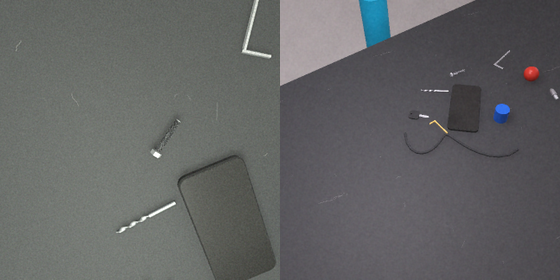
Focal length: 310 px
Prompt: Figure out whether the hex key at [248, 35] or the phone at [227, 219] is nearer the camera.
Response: The hex key.

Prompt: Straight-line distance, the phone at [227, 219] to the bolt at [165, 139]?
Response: Approximately 4.3 inches.

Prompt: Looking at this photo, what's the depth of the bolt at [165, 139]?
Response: Approximately 11.5 inches.

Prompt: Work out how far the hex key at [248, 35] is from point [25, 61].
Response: Approximately 7.6 inches.

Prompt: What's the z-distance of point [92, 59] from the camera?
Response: Approximately 10.7 inches.

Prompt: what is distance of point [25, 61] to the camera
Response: Approximately 10.6 inches.

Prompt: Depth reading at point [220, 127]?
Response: Approximately 11.8 inches.

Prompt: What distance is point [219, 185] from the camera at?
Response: Approximately 12.1 inches.

